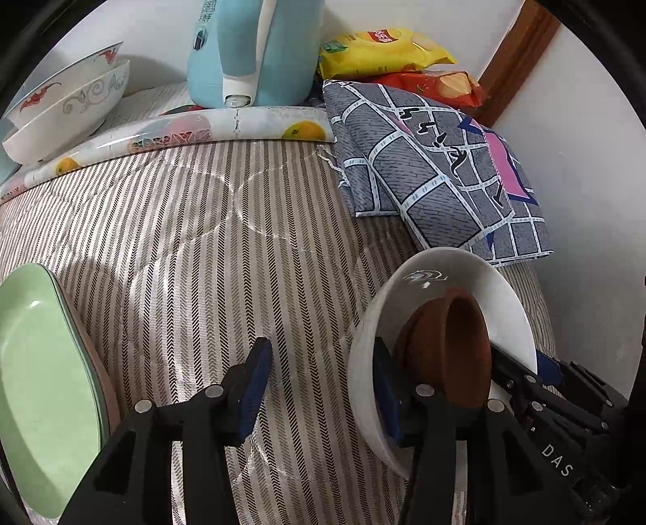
estimated depth of point (x=204, y=315): 0.130 m
Distance (point (x=403, y=192), point (x=126, y=162)): 0.235 m
viewer distance to point (x=403, y=192): 0.141 m
